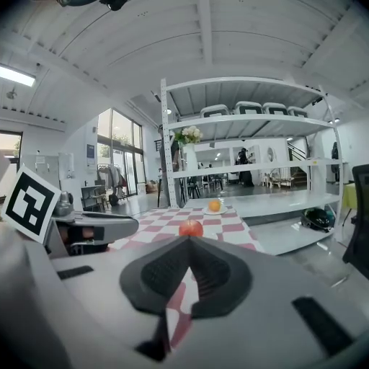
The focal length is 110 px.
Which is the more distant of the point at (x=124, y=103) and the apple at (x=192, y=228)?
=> The point at (x=124, y=103)
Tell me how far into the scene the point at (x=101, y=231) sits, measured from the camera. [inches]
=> Approx. 4.7 in
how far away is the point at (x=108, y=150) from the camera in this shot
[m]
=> Approx. 3.716 m
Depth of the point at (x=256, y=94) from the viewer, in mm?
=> Approx. 878 mm
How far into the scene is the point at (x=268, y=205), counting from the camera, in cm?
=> Approx. 89.6 cm
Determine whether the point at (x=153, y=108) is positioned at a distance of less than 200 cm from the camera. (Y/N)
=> N
